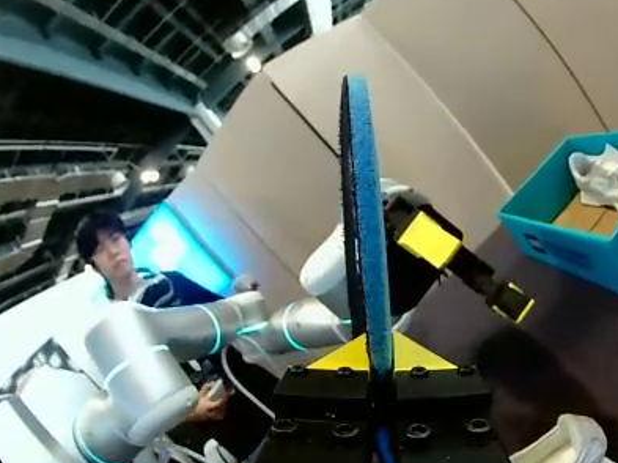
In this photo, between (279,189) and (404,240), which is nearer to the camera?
(404,240)

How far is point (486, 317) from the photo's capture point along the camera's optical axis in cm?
64.3

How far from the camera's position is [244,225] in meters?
2.089

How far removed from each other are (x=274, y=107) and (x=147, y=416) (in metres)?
1.534

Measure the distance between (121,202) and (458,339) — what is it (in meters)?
6.531

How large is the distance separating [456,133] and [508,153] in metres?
0.359

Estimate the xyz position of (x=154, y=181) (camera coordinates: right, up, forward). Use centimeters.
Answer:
(-318.7, 93.4, 619.8)

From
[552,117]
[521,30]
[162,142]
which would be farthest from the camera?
[162,142]

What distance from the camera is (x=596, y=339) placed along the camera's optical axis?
1.150 feet

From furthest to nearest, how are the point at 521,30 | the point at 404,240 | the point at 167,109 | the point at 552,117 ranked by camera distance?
the point at 167,109, the point at 552,117, the point at 521,30, the point at 404,240

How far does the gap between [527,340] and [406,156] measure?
1322 millimetres

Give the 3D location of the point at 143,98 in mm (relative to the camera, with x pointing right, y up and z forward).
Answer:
(-2837, 2068, 4679)

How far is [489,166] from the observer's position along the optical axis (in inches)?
69.84

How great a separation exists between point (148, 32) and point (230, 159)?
12.588 ft

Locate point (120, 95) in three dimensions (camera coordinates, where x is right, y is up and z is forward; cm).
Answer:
(-316.5, 204.7, 439.5)

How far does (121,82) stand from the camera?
4.139 metres

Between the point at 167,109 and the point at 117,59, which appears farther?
the point at 167,109

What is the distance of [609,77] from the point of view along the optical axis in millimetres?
1191

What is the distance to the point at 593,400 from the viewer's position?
285mm

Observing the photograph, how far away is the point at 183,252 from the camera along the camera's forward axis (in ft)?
6.337

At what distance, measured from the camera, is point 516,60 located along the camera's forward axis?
4.733ft

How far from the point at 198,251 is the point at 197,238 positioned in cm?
7.6

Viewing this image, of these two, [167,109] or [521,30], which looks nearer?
[521,30]
